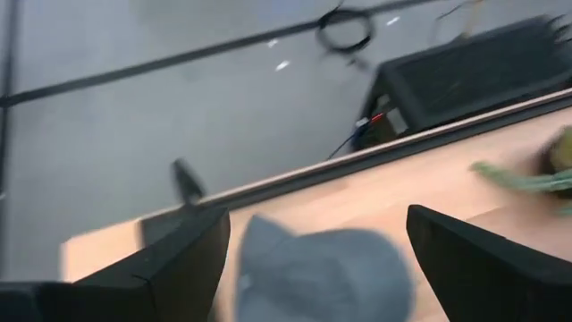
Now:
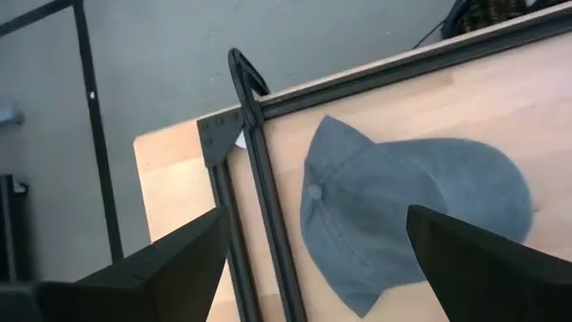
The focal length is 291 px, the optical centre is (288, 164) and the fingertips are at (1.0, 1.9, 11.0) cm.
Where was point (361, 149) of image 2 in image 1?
[282, 241]
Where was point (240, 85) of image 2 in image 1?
[182, 190]
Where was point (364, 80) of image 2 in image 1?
[283, 186]
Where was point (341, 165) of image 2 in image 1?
[267, 255]
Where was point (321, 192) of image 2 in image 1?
[252, 280]
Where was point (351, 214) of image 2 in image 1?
[278, 297]
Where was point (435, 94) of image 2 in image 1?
[337, 195]
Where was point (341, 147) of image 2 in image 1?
[266, 241]
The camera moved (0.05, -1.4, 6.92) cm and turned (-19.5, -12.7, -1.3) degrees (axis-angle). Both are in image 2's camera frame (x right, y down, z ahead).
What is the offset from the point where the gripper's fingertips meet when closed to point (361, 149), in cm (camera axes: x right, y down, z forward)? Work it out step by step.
Same point in image 1: (282, 241)
Lens distortion: small, but the shift is too small to rely on once the turn is undone
Estimated depth ≈ 27.2 cm
Right of the camera = (x - centre x) × depth / focal length = (361 - 288) × 27.2 / 291 = 6.8 cm
Down from the camera = (y - centre y) × depth / focal length = (149 - 164) × 27.2 / 291 = -1.4 cm
Offset = (right, down, depth) - fingertips = (6.8, -1.4, 27.2) - (1.0, 1.9, 11.0) = (5.8, -3.3, 16.2) cm
If I closed now, would that point be between the fingertips? no
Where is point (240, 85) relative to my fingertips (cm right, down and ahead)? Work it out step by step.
Same point in image 1: (182, 190)
Lens distortion: small, but the shift is too small to rely on once the turn is undone
Estimated depth ≈ 31.7 cm
Right of the camera = (x - centre x) × depth / focal length = (240 - 288) × 31.7 / 291 = -5.2 cm
Down from the camera = (y - centre y) × depth / focal length = (85 - 164) × 31.7 / 291 = -8.6 cm
Offset = (right, down, depth) - fingertips = (-5.2, -8.6, 31.7) - (1.0, 1.9, 11.0) = (-6.2, -10.5, 20.7) cm
If I closed now, would that point be between the fingertips? no
